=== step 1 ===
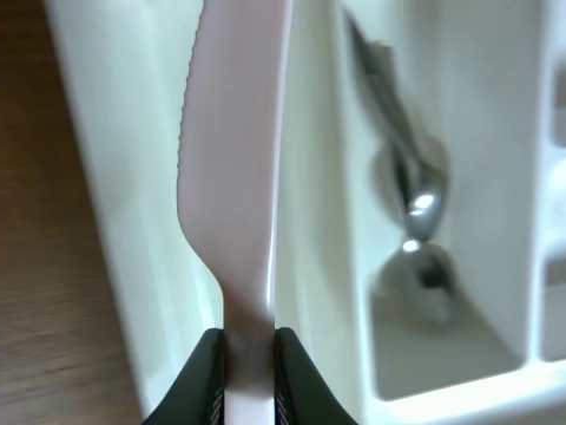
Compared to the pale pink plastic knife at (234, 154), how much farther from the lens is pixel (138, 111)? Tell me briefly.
Roughly 92 millimetres farther from the camera.
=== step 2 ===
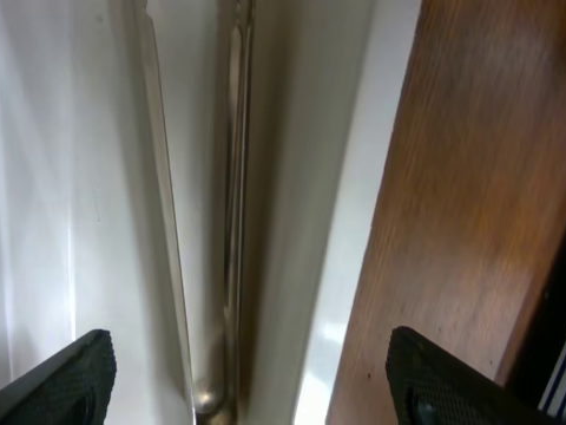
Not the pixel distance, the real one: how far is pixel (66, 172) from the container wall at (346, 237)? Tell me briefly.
Roughly 102 millimetres.
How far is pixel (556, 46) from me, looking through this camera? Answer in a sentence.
Pixel (556, 46) sits about 210 millimetres away.
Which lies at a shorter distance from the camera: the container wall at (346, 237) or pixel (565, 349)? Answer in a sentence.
The container wall at (346, 237) is nearer the lens.
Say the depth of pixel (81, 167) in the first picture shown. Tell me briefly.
About 170 millimetres.
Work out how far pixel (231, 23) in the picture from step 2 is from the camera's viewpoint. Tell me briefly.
Somewhere near 137 millimetres.
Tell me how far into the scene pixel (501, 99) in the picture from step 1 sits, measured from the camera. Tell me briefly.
Depth: 171 millimetres.
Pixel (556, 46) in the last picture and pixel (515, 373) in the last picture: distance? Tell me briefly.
approx 228 millimetres
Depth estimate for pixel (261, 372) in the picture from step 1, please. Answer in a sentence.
The depth is 84 millimetres.
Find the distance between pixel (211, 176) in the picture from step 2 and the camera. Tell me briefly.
Close to 153 millimetres.
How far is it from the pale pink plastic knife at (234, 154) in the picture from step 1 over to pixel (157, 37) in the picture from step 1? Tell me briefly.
Best guess: 118 millimetres.
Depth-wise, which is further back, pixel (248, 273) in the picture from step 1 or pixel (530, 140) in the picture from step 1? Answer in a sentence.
I think pixel (530, 140) in the picture from step 1.
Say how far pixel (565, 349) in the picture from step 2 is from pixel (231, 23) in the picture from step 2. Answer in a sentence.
I get 309 millimetres.
